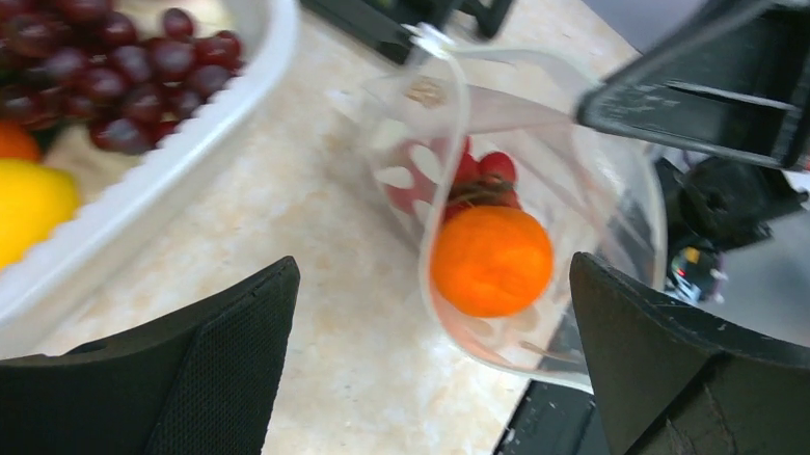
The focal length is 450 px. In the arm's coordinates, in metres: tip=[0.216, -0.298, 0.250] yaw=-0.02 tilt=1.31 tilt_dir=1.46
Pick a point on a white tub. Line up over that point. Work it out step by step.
White tub: pixel (39, 289)
Spot straight below the gripper: (334, 345)
Error right in the image ≈ -0.140 m
Error up in the image ≈ -0.002 m
Image right, in the arm's axes = (cos(yaw), sin(yaw)) = (cos(-0.02), sin(-0.02)) = (1.000, -0.020)
Image up, in the arm's axes = (-sin(yaw), cos(yaw)) = (0.020, 1.000)
Move = error right × image right + error up × image up = -0.140 × (1.000, -0.020) + (-0.002) × (0.020, 1.000) = (-0.140, 0.001) m
Goal = tip + move = (0.216, -0.298) + (-0.140, 0.001) = (0.076, -0.297) m
Distance to move = √((-0.140)² + 0.001²) = 0.140 m
Already lined up (within 0.02 m)? 0.140 ≥ 0.02, so no
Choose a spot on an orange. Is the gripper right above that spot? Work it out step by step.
Orange: pixel (492, 262)
Spot straight below the gripper: (334, 345)
Error right in the image ≈ 0.076 m
Error up in the image ≈ 0.041 m
Image right, in the arm's axes = (cos(yaw), sin(yaw)) = (cos(-0.02), sin(-0.02)) = (1.000, -0.020)
Image up, in the arm's axes = (-sin(yaw), cos(yaw)) = (0.020, 1.000)
Move = error right × image right + error up × image up = 0.076 × (1.000, -0.020) + 0.041 × (0.020, 1.000) = (0.077, 0.039) m
Goal = tip + move = (0.216, -0.298) + (0.077, 0.039) = (0.293, -0.259) m
Distance to move = √(0.077² + 0.039²) = 0.086 m
Lined up (within 0.02 m)? 0.086 ≥ 0.02, so no
